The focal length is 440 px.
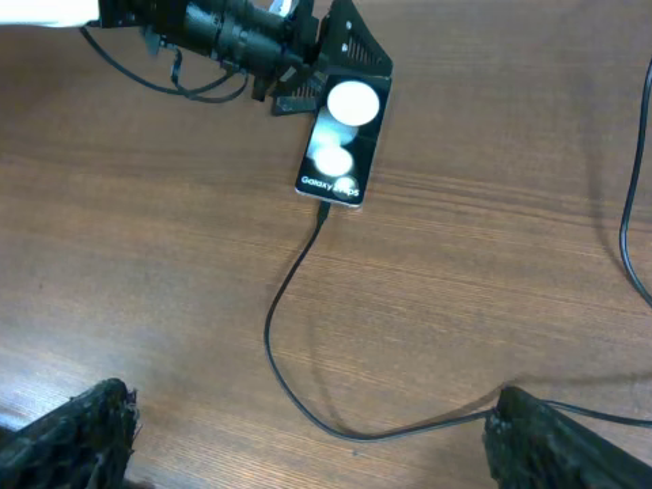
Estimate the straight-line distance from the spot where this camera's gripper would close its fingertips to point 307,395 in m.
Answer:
0.315

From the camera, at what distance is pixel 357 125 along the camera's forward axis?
1.577ft

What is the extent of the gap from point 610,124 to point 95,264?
1.835 ft

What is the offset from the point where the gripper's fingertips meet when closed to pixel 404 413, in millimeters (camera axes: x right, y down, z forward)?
(68, 107, 276)

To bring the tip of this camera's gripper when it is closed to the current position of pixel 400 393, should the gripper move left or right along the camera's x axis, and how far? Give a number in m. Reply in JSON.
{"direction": "right", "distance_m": 0.065}

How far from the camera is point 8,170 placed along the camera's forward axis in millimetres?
594

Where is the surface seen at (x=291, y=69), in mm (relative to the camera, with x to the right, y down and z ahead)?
(-31, -153, 386)

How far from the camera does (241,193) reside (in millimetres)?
490

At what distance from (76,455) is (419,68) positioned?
0.508 m

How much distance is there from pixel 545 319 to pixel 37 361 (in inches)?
20.15

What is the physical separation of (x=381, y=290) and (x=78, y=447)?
35.3cm

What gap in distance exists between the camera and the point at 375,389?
1.255 feet

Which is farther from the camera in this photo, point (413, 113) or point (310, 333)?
point (413, 113)

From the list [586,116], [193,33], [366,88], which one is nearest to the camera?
[193,33]

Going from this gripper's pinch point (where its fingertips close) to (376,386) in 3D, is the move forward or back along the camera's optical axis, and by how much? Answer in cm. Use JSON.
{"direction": "forward", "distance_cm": 28.8}

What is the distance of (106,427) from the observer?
0.082 meters

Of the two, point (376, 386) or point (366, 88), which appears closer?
point (376, 386)

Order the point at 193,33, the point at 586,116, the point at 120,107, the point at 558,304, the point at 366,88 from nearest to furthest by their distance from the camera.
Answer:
1. the point at 193,33
2. the point at 558,304
3. the point at 586,116
4. the point at 366,88
5. the point at 120,107

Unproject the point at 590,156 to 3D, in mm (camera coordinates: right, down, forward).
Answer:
(247, -82, 416)

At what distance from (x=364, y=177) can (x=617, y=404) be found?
0.289 m

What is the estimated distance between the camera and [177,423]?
16.15 inches

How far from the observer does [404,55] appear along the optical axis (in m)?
0.511

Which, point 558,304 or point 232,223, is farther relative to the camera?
point 232,223

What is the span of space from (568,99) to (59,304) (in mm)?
588

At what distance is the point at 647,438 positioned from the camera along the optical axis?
0.328 metres

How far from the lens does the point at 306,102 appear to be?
475 mm

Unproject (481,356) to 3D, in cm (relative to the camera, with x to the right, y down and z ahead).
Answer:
(13.1, 9.4, 37.4)
